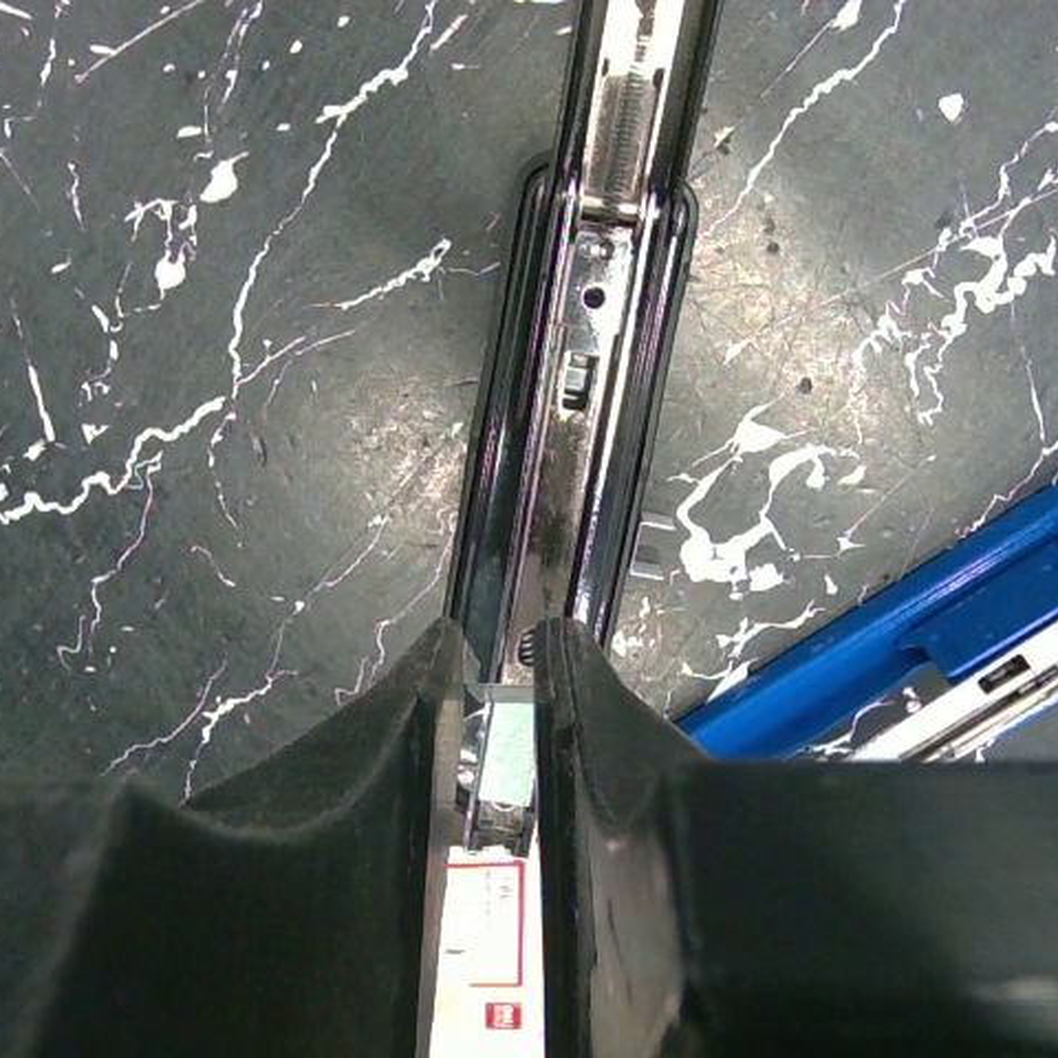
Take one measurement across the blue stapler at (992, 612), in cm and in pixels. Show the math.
True size ~ 3.9 cm
Opposite edges: (954, 547), (1048, 706)
Size in pixels = sqrt((1048 - 954)**2 + (706 - 547)**2) = 185 px
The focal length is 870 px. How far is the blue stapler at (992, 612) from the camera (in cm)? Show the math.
Distance from the camera = focal length * true size / size in pixels = 870 * 3.9 / 185 = 18.3 cm
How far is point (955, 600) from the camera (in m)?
0.194
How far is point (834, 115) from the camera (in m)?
0.169
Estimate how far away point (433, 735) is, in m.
0.093
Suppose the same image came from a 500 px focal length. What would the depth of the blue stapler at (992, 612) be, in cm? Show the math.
Distance from the camera = focal length * true size / size in pixels = 500 * 3.9 / 185 = 10.5 cm
